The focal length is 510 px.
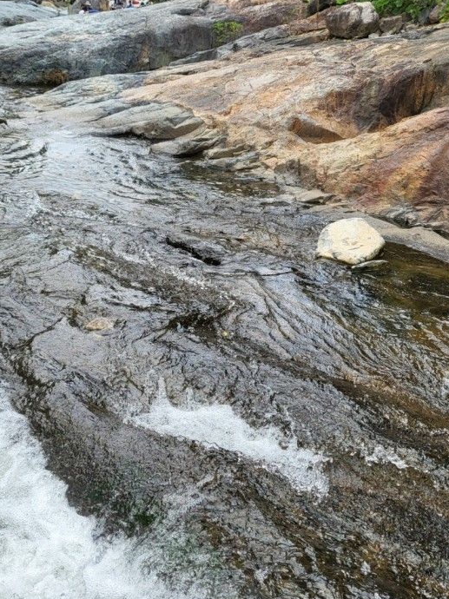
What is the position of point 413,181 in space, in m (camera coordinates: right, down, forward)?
(2.41, -1.51, 6.46)

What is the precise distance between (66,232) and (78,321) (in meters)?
2.05

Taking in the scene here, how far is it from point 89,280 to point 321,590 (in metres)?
3.46

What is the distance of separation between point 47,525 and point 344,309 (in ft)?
9.56

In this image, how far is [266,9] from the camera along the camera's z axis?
578 inches

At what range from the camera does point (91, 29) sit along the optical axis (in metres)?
15.7

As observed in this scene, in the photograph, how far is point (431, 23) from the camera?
393 inches

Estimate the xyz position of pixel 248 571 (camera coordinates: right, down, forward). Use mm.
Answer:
(115, 1286, 2393)

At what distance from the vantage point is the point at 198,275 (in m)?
5.04

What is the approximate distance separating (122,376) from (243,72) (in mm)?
8836

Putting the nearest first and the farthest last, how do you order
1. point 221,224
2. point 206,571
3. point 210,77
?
point 206,571, point 221,224, point 210,77

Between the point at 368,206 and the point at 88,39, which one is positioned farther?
the point at 88,39

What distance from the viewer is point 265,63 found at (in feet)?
34.8

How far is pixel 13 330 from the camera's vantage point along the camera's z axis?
13.4ft

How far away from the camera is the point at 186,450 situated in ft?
10.0

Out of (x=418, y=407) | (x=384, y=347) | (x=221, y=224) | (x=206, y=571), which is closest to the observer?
(x=206, y=571)

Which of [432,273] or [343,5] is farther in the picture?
[343,5]

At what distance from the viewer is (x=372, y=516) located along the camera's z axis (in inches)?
105

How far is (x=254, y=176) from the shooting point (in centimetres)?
805

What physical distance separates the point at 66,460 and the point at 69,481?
0.15 metres

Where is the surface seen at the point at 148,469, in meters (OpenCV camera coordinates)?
(-0.44, 0.99, 2.94)

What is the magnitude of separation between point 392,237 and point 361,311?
71.7 inches

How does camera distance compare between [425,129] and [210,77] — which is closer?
[425,129]
